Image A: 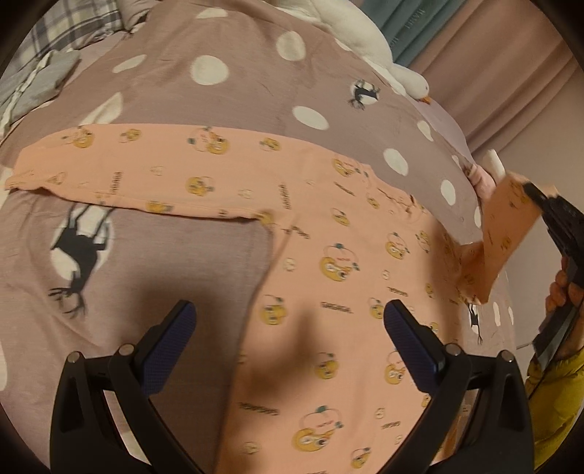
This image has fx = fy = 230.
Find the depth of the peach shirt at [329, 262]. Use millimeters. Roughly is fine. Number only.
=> 220
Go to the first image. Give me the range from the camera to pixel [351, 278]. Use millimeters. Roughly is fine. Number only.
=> 224
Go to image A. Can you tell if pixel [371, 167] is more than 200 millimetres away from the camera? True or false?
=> true
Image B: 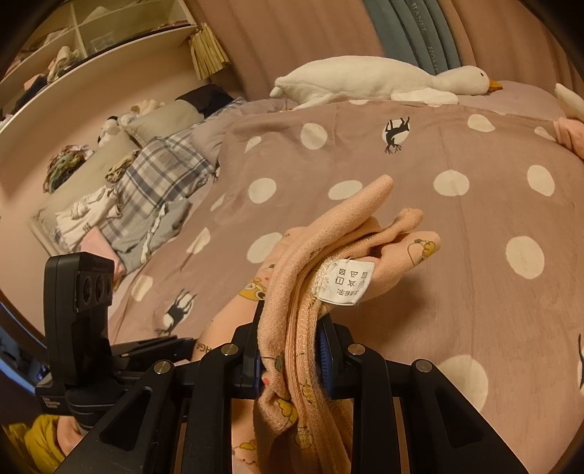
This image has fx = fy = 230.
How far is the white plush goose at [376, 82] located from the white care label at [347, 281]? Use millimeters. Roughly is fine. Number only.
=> 622
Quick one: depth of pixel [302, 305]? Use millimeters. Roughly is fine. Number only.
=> 94
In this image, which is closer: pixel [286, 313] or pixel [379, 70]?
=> pixel [286, 313]
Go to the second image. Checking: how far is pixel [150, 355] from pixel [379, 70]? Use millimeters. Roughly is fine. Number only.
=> 749
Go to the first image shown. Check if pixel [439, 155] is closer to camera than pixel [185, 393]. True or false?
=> false
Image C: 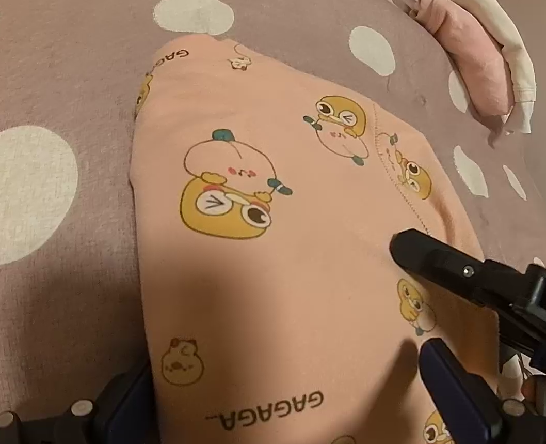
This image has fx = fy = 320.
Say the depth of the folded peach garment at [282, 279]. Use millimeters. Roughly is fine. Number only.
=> 103
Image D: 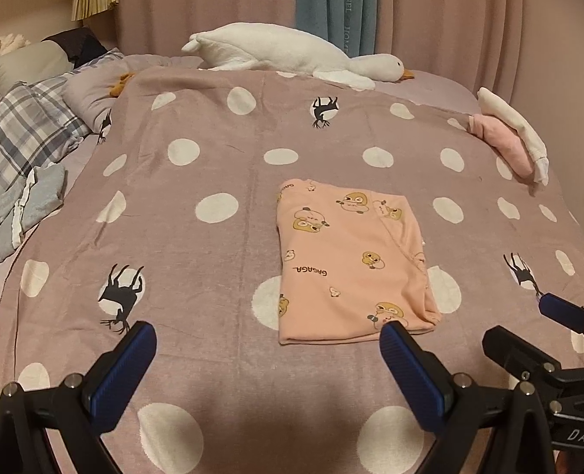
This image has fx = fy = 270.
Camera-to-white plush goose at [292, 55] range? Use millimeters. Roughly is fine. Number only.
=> 613
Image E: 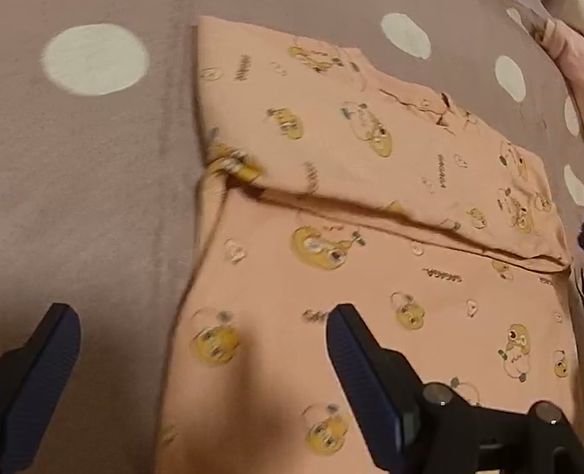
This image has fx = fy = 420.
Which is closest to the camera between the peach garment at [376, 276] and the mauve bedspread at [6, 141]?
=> mauve bedspread
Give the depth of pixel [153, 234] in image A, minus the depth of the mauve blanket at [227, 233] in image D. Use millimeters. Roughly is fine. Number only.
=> -191
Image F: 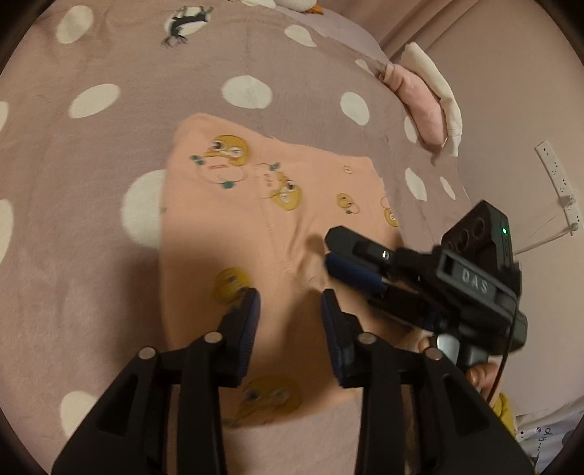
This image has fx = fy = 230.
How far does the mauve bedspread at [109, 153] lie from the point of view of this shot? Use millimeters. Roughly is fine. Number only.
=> 143
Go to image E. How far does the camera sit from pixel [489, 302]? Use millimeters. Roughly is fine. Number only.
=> 272
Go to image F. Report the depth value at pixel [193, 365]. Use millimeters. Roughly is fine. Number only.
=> 62
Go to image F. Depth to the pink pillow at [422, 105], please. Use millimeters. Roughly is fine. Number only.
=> 377
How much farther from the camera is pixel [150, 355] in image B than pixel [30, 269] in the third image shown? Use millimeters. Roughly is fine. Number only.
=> 53
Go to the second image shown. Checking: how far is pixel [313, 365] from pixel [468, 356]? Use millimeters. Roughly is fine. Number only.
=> 160
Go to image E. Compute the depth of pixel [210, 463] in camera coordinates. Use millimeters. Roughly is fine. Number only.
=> 148
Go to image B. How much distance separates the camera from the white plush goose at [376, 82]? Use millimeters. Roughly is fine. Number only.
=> 451
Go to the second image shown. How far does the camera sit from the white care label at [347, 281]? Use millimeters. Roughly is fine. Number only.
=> 98
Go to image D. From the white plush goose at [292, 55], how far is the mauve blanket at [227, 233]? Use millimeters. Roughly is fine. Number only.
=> 567
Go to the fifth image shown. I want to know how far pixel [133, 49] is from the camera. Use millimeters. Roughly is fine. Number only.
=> 232
